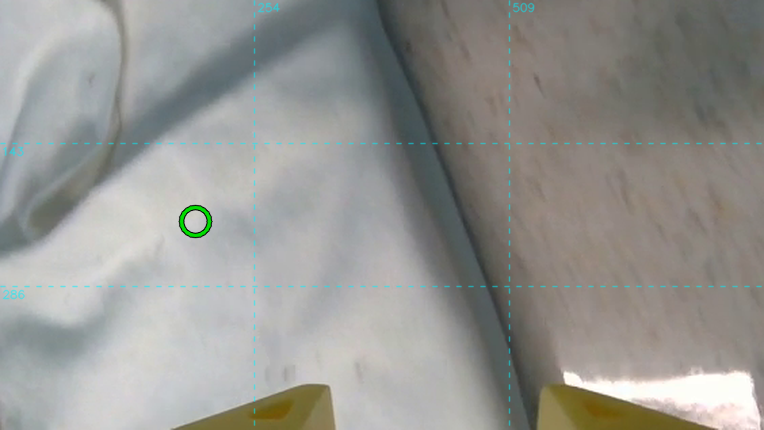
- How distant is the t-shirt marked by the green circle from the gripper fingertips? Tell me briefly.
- About 132 mm.
